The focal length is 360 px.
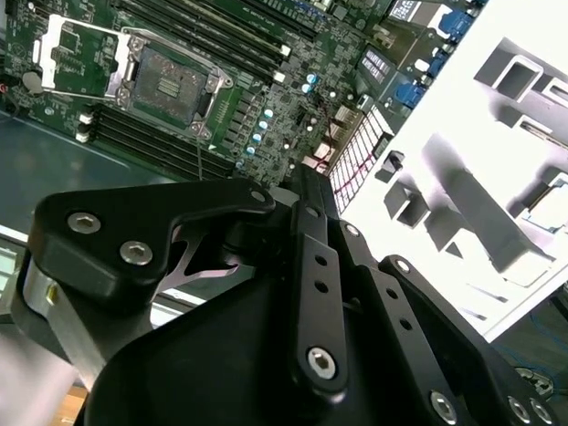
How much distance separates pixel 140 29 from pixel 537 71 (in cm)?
33.0

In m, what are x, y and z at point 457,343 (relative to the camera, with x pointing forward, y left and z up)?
(0.097, -0.047, -0.035)

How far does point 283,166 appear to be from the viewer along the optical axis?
368mm

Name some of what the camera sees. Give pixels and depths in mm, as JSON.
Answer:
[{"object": "socket", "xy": [174, 79], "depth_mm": 323}]

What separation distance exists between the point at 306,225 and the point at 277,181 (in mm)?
268

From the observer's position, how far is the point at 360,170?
236mm

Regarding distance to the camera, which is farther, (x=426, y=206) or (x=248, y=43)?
(x=426, y=206)

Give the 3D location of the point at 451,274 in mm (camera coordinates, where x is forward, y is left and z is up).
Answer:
(464, -215, -79)

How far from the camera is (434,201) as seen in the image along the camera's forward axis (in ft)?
1.316

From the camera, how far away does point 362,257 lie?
11.5cm

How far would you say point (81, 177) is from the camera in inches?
12.77

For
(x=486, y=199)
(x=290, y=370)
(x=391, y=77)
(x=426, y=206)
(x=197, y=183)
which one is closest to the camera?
(x=290, y=370)

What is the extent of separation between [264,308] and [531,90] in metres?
0.366

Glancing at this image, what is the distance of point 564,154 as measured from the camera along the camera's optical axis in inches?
14.40

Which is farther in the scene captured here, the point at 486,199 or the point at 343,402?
the point at 486,199

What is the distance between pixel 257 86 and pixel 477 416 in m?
0.300

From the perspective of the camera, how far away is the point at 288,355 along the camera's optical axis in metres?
0.065

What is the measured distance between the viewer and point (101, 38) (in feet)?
1.012
